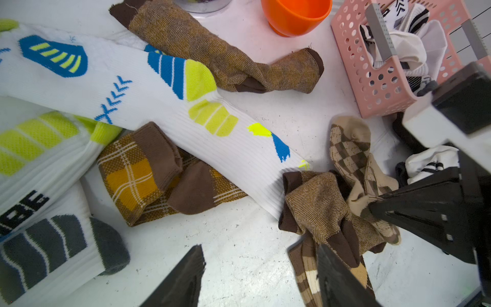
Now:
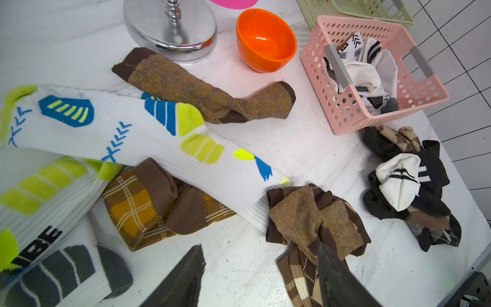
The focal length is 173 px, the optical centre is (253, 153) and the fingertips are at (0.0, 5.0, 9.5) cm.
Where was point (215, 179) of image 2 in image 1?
[226, 154]
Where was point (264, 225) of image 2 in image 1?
[277, 211]
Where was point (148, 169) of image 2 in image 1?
[150, 136]
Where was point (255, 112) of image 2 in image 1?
[276, 81]
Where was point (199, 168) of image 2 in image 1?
[209, 141]
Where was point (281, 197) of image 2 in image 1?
[299, 181]
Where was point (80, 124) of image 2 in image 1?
[71, 75]
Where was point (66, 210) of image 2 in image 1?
[54, 174]
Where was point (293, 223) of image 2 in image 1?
[313, 212]
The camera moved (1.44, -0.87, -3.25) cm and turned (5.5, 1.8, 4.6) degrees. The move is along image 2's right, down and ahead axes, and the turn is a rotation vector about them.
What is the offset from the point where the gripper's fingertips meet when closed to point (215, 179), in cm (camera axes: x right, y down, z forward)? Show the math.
Match in image 1: (226, 154)
Lens distortion: small
With the camera's turn undone = (226, 154) rotated by (-5.5, -1.8, -4.6) degrees = (221, 173)
Parallax in x = 221 - 215 = 6 px, too small to triangulate
Estimated depth ≈ 22.0 cm
Right of the camera ≈ -4.9 cm
Down from the camera ≈ 3.1 cm
From the fingertips = (right, down, depth) - fingertips = (-4.9, 3.1, 22.0) - (0.0, 5.0, 9.5) = (-4.9, -1.9, 12.5) cm
Is that point where the fingertips would close? no
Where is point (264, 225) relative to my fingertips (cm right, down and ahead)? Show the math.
Match in image 1: (277, 211)
Lens distortion: small
With the camera's turn undone = (277, 211) rotated by (-5.5, -1.8, -4.6) degrees = (278, 228)
Parallax in x = 278 - 264 = 14 px
Pixels from centre = 278 - 253 = 25 px
Depth = (focal length · move right - pixels from centre · move ahead) / parallax = (173 · 1.44 - 25 · (-3.25)) / 14 = (249.12 - (-81.25)) / 14 = 330.37 / 14 = 23.6 cm
Right of the camera ≈ 1.5 cm
Down from the camera ≈ 9.1 cm
From the fingertips = (right, down, depth) - fingertips = (1.5, 9.1, 23.6) - (0.0, 5.0, 9.5) = (1.5, 4.1, 14.1) cm
Is that point where the fingertips would close? no
